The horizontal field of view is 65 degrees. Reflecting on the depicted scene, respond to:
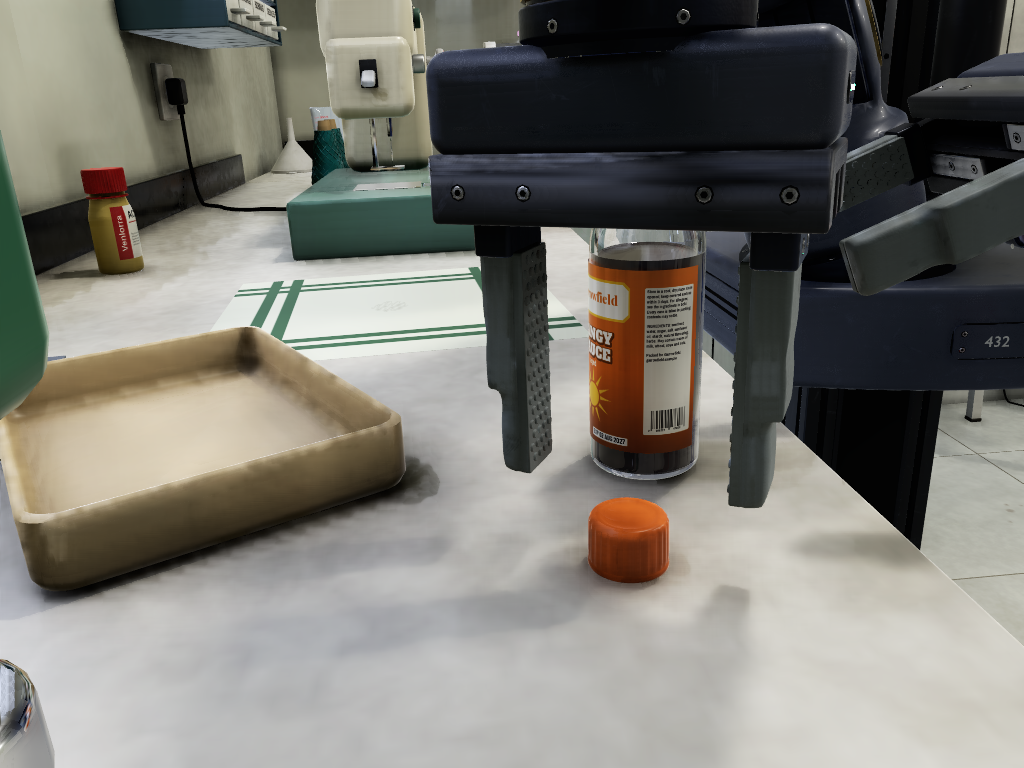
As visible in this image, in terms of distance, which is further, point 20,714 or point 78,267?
point 78,267

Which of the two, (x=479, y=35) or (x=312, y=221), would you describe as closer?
(x=312, y=221)

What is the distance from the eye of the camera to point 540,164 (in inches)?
8.72

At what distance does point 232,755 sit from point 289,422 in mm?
216

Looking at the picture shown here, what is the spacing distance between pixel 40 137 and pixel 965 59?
3.015 ft

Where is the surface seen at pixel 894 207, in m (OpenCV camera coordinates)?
(0.282, -0.130, 0.598)

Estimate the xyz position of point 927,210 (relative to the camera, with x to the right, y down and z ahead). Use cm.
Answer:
(13.9, -5.8, 27.2)

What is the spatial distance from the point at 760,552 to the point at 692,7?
176mm

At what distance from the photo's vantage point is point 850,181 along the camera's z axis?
365mm

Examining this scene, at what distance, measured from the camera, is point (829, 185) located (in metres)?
0.193

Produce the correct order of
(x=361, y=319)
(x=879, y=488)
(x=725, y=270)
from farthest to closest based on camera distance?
1. (x=879, y=488)
2. (x=725, y=270)
3. (x=361, y=319)

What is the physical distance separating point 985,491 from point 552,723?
2301mm

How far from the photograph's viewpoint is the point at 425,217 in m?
0.833

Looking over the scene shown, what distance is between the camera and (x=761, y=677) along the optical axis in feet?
0.722

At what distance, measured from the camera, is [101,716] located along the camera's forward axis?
216 mm

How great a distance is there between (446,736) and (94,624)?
0.415 ft

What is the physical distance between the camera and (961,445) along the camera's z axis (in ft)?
7.906

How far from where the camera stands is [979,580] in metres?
1.761

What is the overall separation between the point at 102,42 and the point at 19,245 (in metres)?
1.174

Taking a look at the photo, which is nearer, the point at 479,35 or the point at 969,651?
the point at 969,651

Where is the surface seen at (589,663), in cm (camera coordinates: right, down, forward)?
(2.2, 7.9, 22.8)

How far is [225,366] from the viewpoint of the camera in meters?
0.477

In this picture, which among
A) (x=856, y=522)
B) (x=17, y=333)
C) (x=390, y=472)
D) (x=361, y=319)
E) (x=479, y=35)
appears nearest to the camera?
(x=17, y=333)
